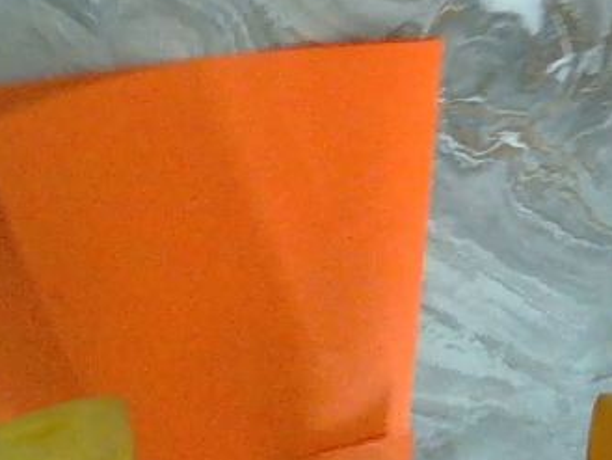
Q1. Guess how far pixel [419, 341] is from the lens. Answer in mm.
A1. That's 188 millimeters.

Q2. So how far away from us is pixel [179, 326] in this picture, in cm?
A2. About 14.7 centimeters from the camera.

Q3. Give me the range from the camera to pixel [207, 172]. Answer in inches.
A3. It's about 5.4 inches away.

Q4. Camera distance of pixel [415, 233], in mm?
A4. 173 millimeters or so.

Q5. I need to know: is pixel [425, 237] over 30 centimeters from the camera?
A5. Nope

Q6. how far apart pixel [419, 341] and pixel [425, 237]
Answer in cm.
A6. It comes to 3.0 centimeters.

